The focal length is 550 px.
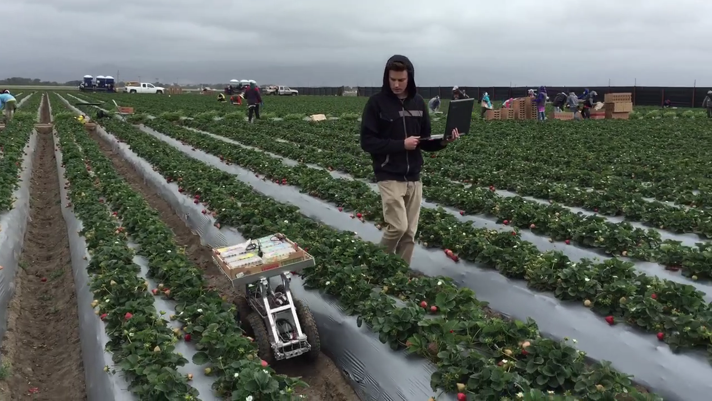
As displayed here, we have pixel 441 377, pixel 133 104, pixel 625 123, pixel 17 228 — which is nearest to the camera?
pixel 441 377

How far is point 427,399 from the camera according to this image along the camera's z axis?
3.37 m

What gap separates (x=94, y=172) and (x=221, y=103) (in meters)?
31.8

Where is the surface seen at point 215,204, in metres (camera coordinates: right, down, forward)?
(-1.98, 0.05, 7.75)

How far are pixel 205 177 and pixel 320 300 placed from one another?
5.69m

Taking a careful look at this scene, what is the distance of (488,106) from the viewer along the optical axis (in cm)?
2311

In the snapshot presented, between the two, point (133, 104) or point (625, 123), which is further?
point (133, 104)

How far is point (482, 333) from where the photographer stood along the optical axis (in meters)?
3.60

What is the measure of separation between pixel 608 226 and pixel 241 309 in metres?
4.02

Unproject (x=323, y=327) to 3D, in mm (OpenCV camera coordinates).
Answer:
(-275, 1073, 4641)

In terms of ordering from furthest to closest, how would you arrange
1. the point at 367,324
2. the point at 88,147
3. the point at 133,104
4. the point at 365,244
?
the point at 133,104 > the point at 88,147 > the point at 365,244 > the point at 367,324

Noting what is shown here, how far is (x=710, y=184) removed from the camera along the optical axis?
8.16 m

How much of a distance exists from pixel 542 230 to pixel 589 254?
747 mm

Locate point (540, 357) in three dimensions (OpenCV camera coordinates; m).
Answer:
(1.10, 0.93, 3.27)

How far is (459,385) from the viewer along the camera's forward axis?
10.4 ft

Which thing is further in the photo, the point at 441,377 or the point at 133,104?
the point at 133,104

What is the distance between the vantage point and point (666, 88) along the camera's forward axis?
37.0 metres

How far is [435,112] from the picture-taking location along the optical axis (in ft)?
82.8

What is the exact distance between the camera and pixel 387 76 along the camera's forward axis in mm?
4590

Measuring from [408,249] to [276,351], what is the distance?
1.81 m

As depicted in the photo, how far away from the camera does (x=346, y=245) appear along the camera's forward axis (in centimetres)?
561

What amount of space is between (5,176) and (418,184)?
27.1 feet

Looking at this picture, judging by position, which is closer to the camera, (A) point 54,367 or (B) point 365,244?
(A) point 54,367
